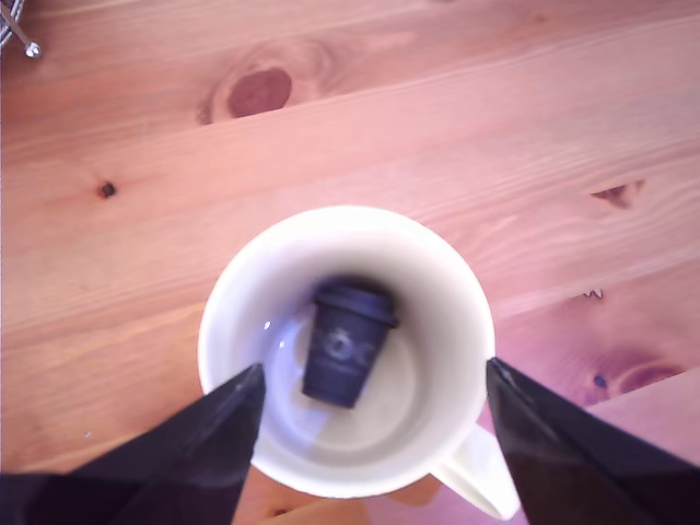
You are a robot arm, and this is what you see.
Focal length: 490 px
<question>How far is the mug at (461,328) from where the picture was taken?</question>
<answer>0.149 m</answer>
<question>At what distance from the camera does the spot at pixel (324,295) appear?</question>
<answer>0.180 m</answer>
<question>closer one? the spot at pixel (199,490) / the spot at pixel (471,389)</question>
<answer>the spot at pixel (199,490)</answer>
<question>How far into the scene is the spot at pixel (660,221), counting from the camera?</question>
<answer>0.246 m</answer>
